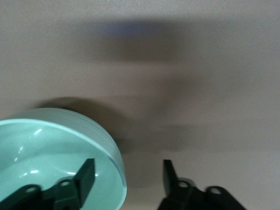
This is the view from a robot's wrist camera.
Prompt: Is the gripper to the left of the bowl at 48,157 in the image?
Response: No

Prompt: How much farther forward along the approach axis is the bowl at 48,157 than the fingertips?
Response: About 0.026 m

